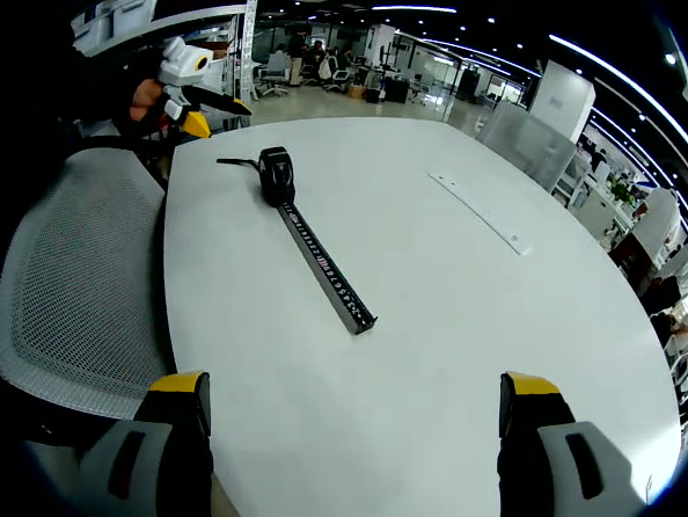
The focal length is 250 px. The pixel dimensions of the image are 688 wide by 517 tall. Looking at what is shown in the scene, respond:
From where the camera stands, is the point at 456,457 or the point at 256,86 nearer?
the point at 456,457

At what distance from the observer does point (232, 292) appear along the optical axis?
28.1 cm

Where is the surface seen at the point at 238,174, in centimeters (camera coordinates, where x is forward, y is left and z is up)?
(46.0, 22.1, 17.6)

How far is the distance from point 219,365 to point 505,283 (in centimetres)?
43.6

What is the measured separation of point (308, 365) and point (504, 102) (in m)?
1.352

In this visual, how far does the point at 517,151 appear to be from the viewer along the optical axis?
2.778 ft

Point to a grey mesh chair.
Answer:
[78, 291]

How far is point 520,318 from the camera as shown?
309 millimetres

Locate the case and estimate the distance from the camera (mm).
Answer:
(277, 169), 357 mm

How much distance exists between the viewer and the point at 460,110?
426.2 cm

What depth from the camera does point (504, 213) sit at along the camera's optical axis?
1.681ft

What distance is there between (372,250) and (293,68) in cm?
542.3

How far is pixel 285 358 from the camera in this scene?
0.238 m

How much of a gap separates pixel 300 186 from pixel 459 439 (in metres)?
0.469

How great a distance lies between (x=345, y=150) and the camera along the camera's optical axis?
59.0 centimetres

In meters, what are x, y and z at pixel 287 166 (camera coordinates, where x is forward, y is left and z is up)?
(0.364, 0.089, 0.146)

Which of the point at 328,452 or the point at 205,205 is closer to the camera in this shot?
the point at 328,452

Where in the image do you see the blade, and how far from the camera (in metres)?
(324, 268), 0.311 metres

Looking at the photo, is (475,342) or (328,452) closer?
(328,452)

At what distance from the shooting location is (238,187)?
0.429 meters
